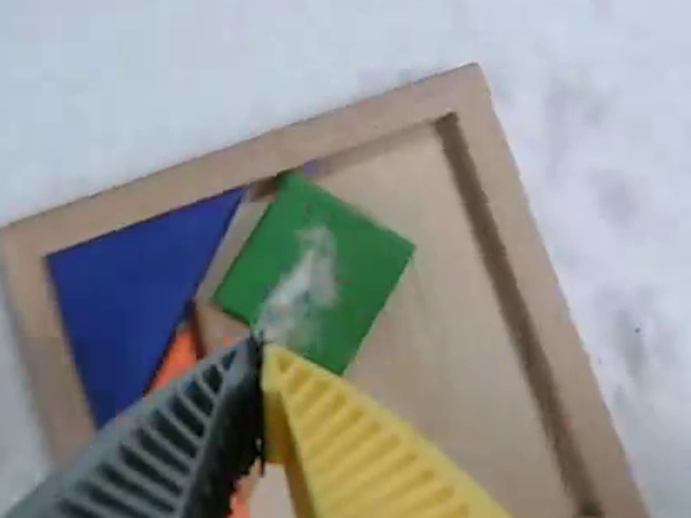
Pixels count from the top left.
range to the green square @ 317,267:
18.1 centimeters.
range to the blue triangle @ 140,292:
17.8 centimeters.
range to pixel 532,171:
19.2 centimeters.
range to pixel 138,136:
18.3 centimeters.
